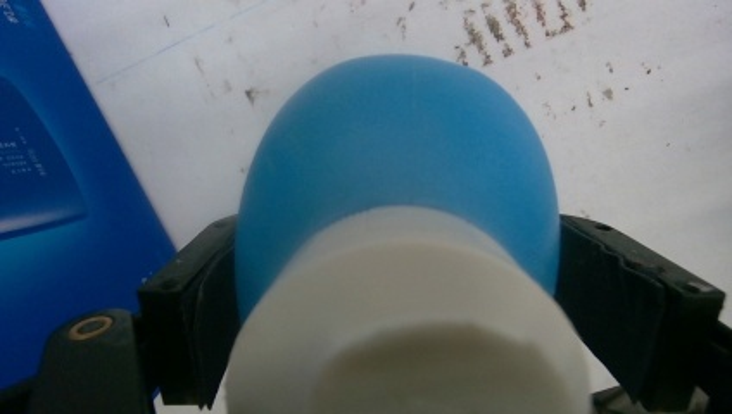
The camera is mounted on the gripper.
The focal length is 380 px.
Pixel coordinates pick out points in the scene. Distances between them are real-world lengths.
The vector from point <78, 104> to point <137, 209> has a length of 62 millimeters.
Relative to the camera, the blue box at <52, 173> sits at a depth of 166 millimeters.
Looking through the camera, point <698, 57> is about 195 millimeters away.
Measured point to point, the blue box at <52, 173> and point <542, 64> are 245 millimeters apart.
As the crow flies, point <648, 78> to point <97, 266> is 293 millimeters.
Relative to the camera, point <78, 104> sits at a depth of 196 millimeters.
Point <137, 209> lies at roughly 209 millimeters from the camera.
